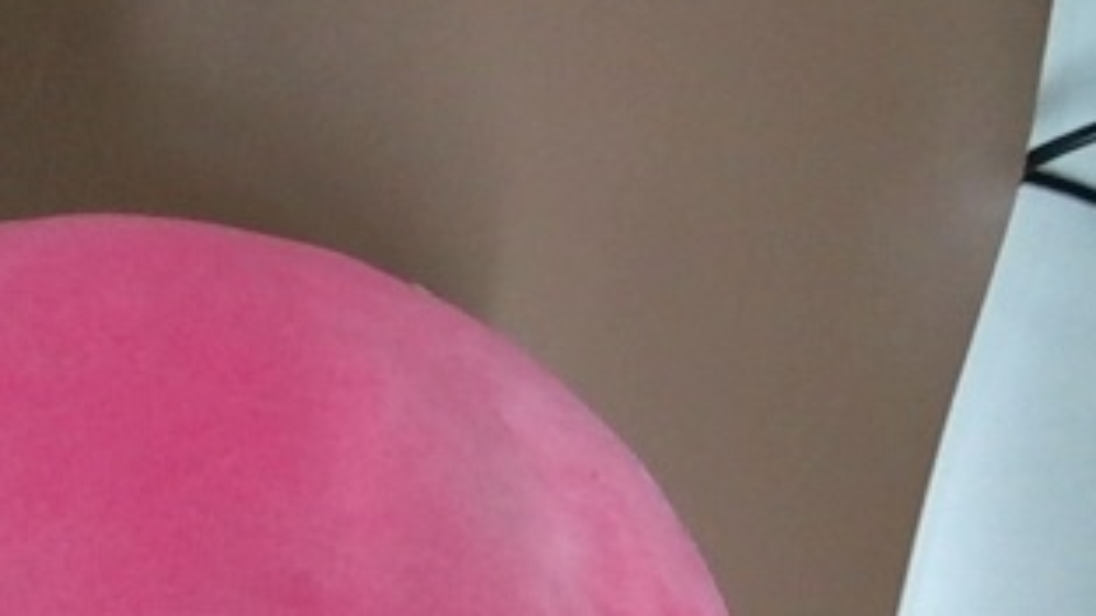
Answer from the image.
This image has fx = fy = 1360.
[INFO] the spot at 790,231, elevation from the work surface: 0.0 cm.
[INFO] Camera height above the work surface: 39.8 cm.
